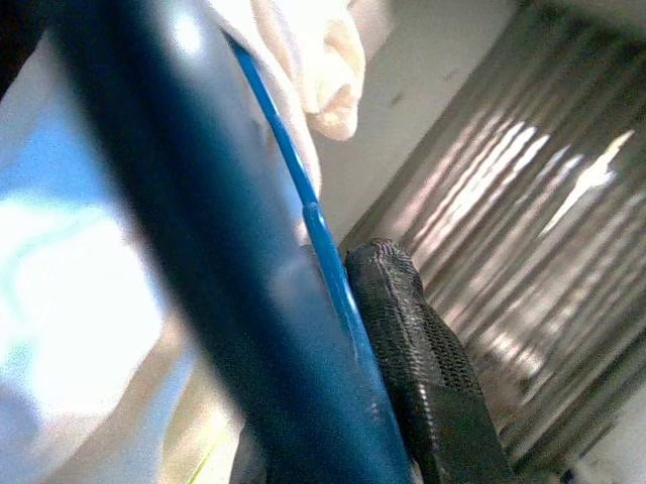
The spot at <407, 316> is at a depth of 7.0 cm.
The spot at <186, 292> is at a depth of 5.2 cm.
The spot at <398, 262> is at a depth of 9.5 cm.
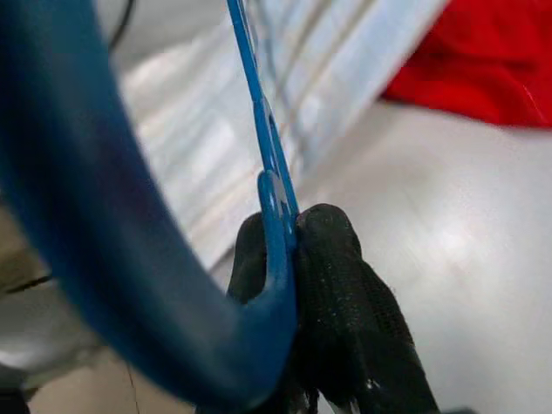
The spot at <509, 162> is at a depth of 24.4 cm.
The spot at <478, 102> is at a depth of 25.3 cm.
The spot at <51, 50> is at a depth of 3.8 cm.
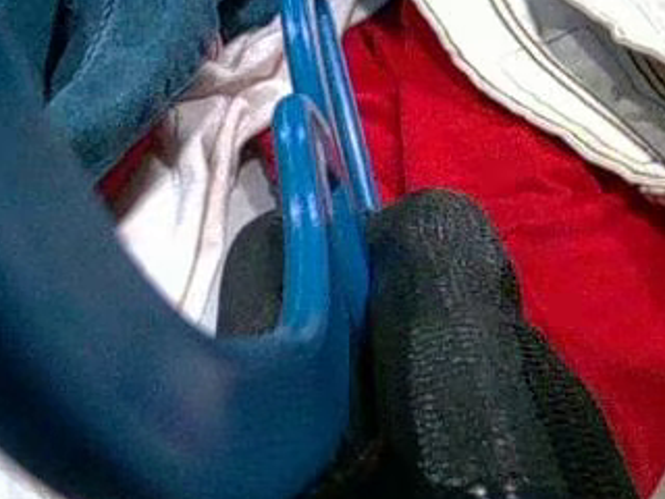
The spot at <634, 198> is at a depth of 27.7 cm.
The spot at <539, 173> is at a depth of 27.9 cm.
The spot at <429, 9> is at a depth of 31.3 cm.
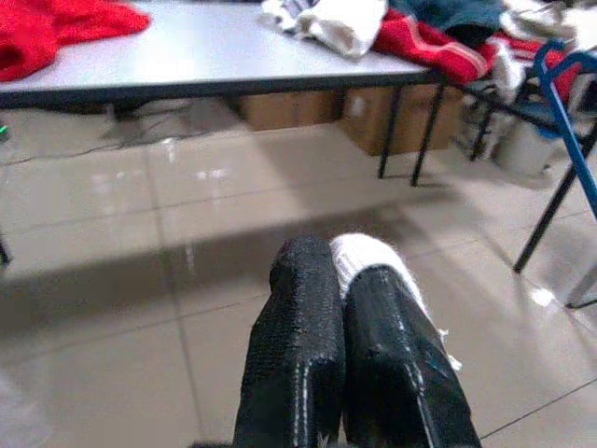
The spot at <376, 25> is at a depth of 60.2 cm.
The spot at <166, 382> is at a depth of 84.8 cm.
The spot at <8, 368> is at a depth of 83.7 cm.
